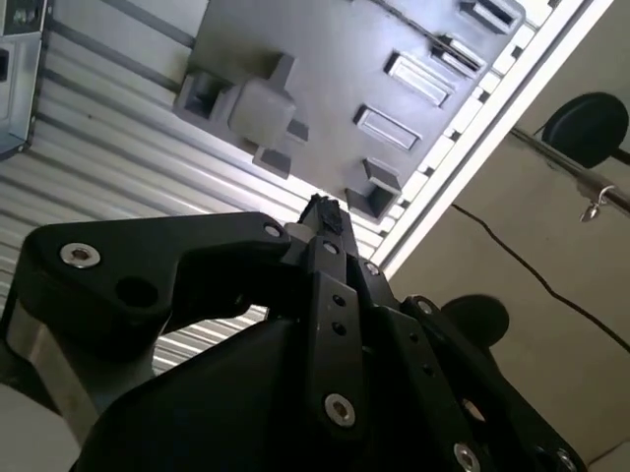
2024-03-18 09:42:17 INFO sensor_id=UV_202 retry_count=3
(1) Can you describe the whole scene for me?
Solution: A black gripper with silver screws reaches in from the bottom of the view over a ridged, silvery metal surface. A grey board with raised holders and slots sits near the top. On the right, beyond a bright metal edge, there is a plain beige area with a dark cable, a metal rod and round black objects.
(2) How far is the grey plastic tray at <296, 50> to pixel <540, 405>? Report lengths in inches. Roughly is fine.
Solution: 86 inches
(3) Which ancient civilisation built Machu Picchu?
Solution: Machu Picchu was built by the Inca, though in the fifteenth century rather than in ancient times.
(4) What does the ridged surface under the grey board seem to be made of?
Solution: It seems to be made of metal, probably aluminium.
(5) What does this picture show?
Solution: It shows a black robotic gripper above a grooved metal work surface with a grey moulded board on it.
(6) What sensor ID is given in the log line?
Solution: The sensor ID is UV_202.
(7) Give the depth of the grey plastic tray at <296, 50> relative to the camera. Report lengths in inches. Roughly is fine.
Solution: 12 inches
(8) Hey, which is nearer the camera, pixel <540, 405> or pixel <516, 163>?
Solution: Pixel <516, 163>
